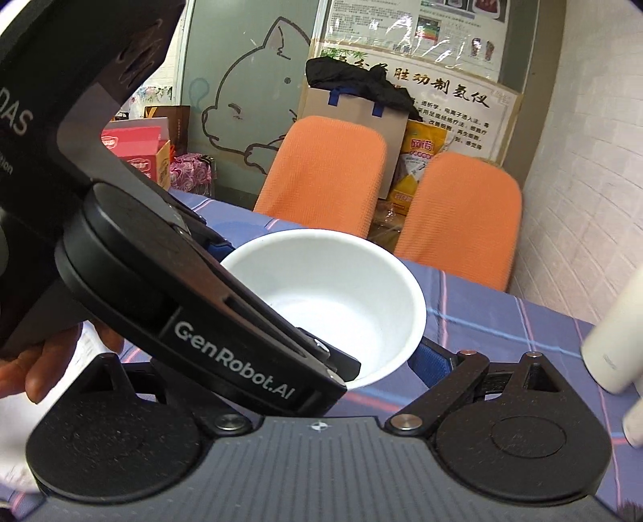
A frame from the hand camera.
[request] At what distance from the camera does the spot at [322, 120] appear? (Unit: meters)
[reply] approximately 0.875 meters
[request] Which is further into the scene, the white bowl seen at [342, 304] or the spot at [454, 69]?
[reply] the spot at [454, 69]
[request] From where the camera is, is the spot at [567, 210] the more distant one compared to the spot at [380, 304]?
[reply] yes
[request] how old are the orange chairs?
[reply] can't tell from a photo
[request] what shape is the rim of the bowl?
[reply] the rim is round.
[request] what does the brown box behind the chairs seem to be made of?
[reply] it looks like it's made of cardboard.
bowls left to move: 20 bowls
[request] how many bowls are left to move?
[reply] 20 bowls
